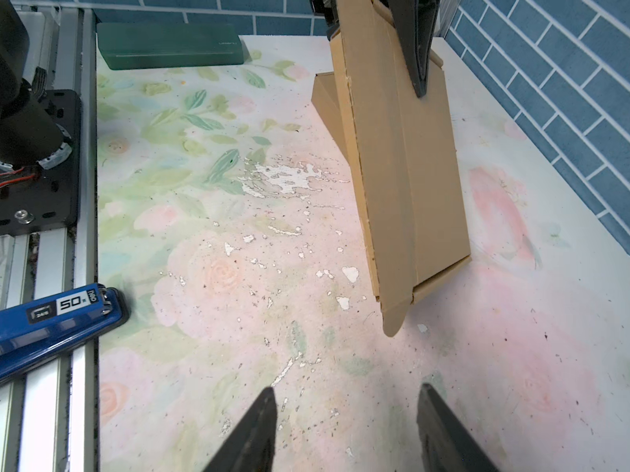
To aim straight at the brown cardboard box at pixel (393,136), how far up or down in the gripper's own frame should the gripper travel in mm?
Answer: Go 66 millimetres up.
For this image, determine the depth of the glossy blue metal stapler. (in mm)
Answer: Around 207 millimetres.
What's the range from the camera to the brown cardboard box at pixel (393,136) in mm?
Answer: About 206 millimetres from the camera.
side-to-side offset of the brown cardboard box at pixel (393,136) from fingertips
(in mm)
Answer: Roughly 41 millimetres to the right for the brown cardboard box at pixel (393,136).
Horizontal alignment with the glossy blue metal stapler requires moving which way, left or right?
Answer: It's left for the glossy blue metal stapler.
